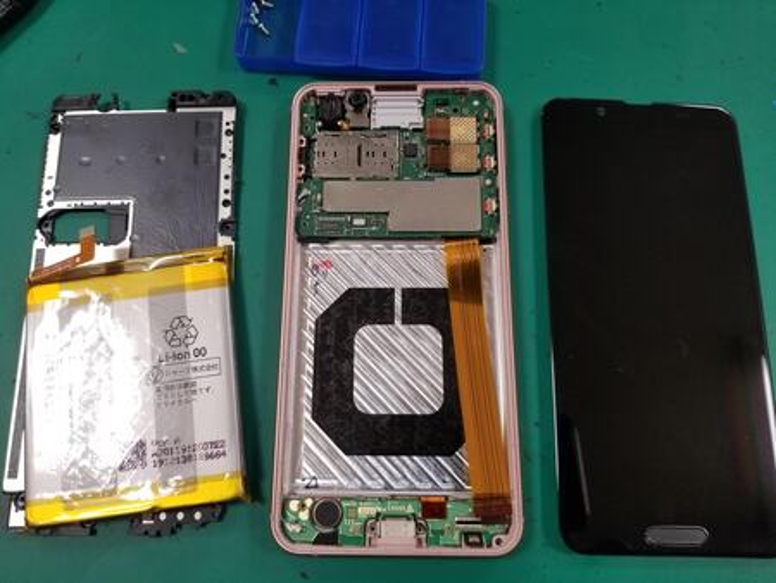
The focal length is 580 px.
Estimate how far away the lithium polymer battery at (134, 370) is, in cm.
18.5
